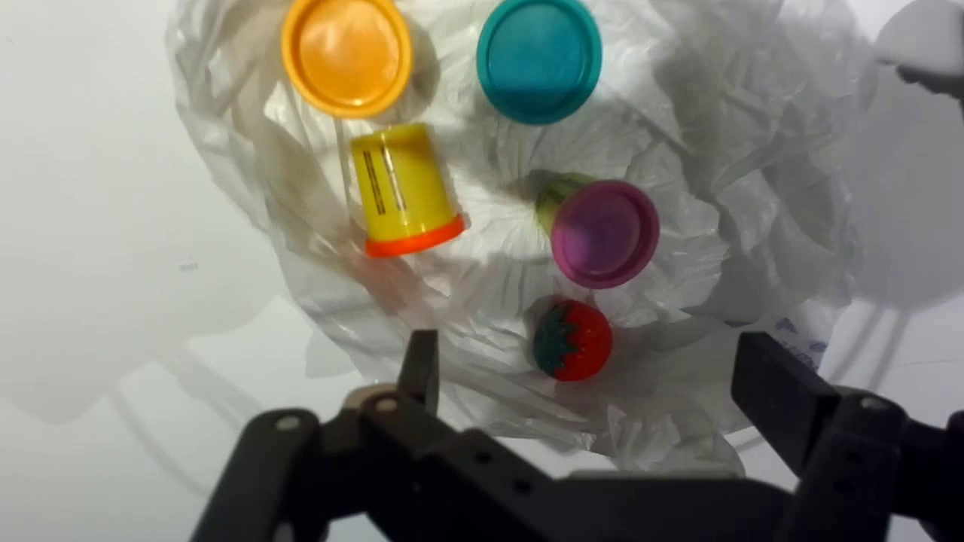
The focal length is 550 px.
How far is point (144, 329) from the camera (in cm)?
32.2
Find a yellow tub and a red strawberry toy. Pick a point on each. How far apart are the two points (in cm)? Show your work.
Yellow tub: pixel (406, 185), depth ≈ 25.2 cm
Red strawberry toy: pixel (575, 340), depth ≈ 29.5 cm
Offset across the image ≈ 11.4 cm
Depth offset = 29.5 - 25.2 = 4.3 cm
Total distance = √(offset across the image² + depth offset²) = √(11.4² + 4.3²) = 12.2 cm
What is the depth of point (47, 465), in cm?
35.9
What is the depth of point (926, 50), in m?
0.279
